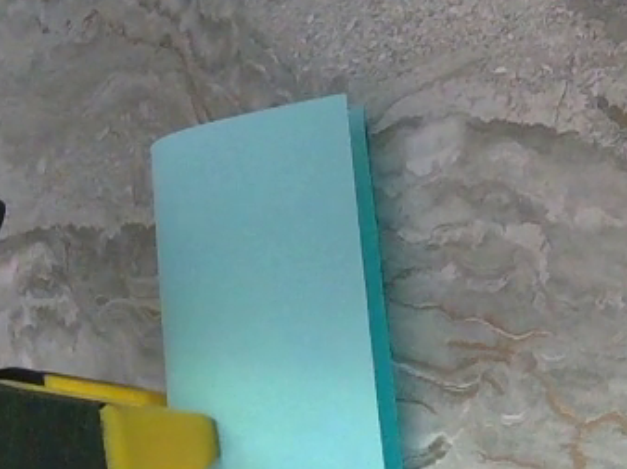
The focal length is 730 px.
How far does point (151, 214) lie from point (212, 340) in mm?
116

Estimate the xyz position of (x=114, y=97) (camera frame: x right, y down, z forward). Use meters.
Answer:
(-0.099, -0.069, 0.383)

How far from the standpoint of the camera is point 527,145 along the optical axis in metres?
0.188

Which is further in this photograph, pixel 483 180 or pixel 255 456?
pixel 255 456

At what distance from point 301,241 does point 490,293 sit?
0.205 feet

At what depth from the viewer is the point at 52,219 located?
0.437 metres

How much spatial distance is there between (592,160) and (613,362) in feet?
0.164

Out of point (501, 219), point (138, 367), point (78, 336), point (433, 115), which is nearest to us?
point (501, 219)

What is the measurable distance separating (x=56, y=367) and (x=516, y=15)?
33.0 cm

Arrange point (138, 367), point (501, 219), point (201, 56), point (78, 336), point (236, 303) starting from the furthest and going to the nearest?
point (78, 336) → point (138, 367) → point (201, 56) → point (236, 303) → point (501, 219)

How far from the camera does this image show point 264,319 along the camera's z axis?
0.234 meters

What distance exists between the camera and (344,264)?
218mm

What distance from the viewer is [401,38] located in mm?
227

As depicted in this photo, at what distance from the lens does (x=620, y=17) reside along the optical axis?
0.169m

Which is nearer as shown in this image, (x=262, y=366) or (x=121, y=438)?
(x=121, y=438)

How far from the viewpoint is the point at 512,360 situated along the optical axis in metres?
0.189

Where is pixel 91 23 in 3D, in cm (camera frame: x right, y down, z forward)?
(-11.8, -11.4, 41.0)

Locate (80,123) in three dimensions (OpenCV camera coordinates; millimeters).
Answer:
(-125, -60, 414)

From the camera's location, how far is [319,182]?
8.82 inches

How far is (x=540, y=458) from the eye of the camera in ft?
0.592

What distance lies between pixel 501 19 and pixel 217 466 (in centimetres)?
16.7

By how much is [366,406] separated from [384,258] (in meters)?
0.047

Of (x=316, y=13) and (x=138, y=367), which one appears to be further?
(x=138, y=367)
